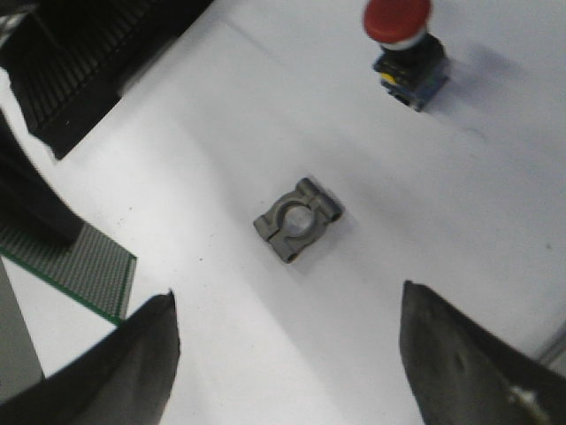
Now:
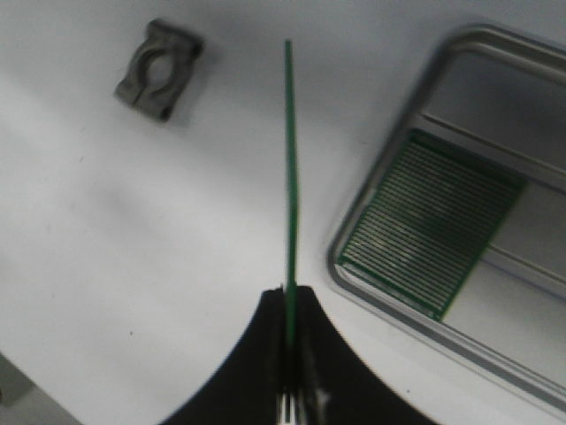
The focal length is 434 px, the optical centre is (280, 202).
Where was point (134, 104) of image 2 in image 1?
[268, 240]
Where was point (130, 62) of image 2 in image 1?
[273, 200]
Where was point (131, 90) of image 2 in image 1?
[269, 227]
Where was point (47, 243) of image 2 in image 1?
hidden
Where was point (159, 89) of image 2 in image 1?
[294, 237]
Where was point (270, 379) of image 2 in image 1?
on the gripper
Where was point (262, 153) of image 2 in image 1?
[366, 330]
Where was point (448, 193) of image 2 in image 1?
out of view
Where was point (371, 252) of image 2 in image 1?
out of view
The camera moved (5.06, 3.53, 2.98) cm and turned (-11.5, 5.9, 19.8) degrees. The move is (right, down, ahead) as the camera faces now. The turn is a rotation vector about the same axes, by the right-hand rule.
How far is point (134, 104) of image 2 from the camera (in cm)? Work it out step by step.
Match in image 1: (268, 240)
Lens distortion: small
With the camera's turn undone = (268, 240) rotated by (11.5, -5.9, -19.8) degrees = (222, 164)
Disparity in x = 222 - 134 = 88 px
Pixels from centre = 222 - 280 = -58 px
Depth = (focal length * move right - pixels from centre * move ahead) / disparity = (434 * 5.06 - (-58) * 2.98) / 88 = (2196.04 - (-172.84)) / 88 = 2368.88 / 88 = 26.9 cm
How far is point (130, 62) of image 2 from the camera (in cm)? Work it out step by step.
Match in image 1: (273, 200)
Lens distortion: small
With the camera's turn undone = (273, 200) rotated by (11.5, -5.9, -19.8) degrees = (213, 123)
Disparity in x = 213 - 130 = 83 px
Pixels from centre = 213 - 280 = -67 px
Depth = (focal length * move right - pixels from centre * move ahead) / disparity = (434 * 5.06 - (-67) * 2.98) / 83 = (2196.04 - (-199.66)) / 83 = 2395.7 / 83 = 28.9 cm
